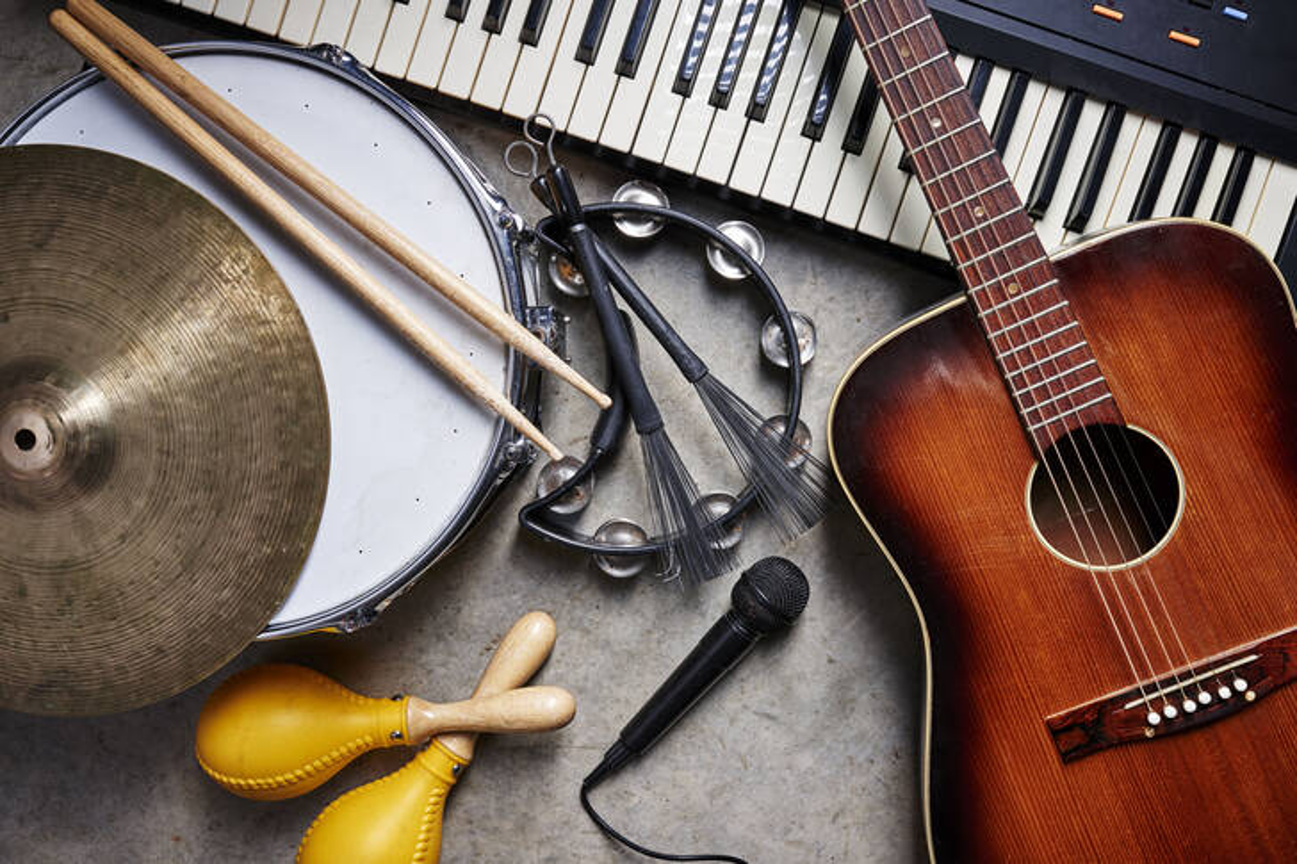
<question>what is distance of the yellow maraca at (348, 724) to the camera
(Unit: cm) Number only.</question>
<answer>79.0</answer>
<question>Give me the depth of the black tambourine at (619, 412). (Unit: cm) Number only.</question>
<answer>80.0</answer>
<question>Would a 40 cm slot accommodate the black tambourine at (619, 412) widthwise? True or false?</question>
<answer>True</answer>
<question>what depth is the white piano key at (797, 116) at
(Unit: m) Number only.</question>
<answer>0.777</answer>
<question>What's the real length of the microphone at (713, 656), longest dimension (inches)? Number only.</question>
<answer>7.7</answer>
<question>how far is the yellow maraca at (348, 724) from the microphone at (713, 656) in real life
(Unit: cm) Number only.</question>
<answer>23.8</answer>
